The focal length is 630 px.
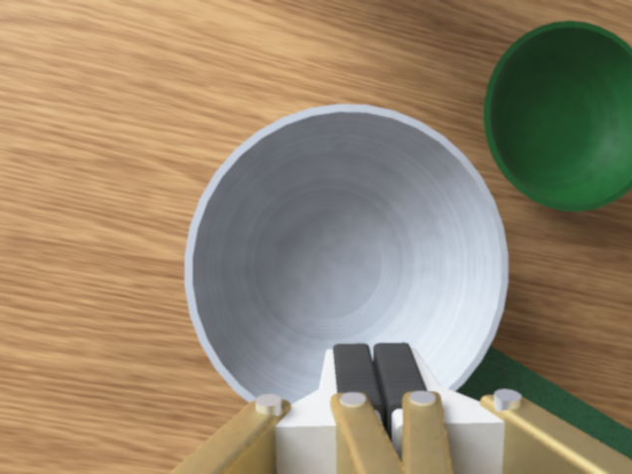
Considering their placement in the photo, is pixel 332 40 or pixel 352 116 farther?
pixel 332 40

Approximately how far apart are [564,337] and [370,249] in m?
0.111

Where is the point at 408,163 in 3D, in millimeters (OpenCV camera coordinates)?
(40, -32, 277)

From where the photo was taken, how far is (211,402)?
11.46 inches

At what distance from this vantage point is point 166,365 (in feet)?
0.944

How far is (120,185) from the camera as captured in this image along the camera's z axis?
0.284 m

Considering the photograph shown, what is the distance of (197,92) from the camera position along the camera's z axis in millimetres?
290

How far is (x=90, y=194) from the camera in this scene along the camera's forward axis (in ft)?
0.925

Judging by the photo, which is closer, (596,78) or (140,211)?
(140,211)

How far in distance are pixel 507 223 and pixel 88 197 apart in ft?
0.658

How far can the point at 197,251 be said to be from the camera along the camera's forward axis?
9.72 inches

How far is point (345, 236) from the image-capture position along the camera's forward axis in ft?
0.976

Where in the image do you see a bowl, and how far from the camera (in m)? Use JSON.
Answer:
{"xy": [344, 251], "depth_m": 0.297}

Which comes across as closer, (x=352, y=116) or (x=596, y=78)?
(x=352, y=116)

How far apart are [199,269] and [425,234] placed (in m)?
0.106

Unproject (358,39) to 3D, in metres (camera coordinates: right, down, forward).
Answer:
(0.021, -0.094, 0.303)

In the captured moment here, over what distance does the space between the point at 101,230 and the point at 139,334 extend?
1.97 inches

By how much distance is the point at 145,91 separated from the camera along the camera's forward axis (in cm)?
28.6
